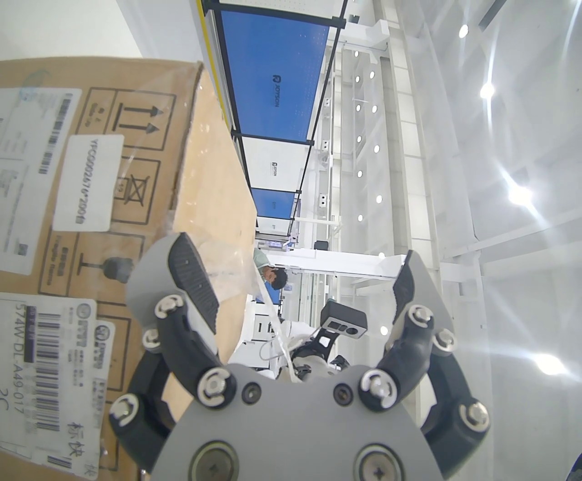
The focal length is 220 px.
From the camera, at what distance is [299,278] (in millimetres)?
6931

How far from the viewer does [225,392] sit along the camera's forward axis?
57mm

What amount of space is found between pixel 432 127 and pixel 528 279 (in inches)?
146.17

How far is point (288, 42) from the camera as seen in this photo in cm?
188.1

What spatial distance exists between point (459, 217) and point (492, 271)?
117.2 cm

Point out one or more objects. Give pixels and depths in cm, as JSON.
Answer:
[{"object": "labelled box", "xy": [91, 181], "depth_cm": 10.1}]

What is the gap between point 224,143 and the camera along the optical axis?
17.1 cm

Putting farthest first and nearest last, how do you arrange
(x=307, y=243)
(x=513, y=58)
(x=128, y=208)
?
(x=307, y=243)
(x=513, y=58)
(x=128, y=208)

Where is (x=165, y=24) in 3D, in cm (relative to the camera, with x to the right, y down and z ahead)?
(-79.9, -130.2, 120.5)

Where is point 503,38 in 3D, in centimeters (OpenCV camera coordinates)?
(364.0, -356.9, 325.7)

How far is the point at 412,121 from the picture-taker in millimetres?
5227

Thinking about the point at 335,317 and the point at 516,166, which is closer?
the point at 335,317

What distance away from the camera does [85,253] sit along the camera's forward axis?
0.318 feet

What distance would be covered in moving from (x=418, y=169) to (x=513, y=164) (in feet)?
6.24

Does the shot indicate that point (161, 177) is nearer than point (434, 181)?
Yes

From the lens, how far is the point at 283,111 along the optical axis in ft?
8.47

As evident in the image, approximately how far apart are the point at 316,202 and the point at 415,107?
3.47m

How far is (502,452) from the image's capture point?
301.7cm
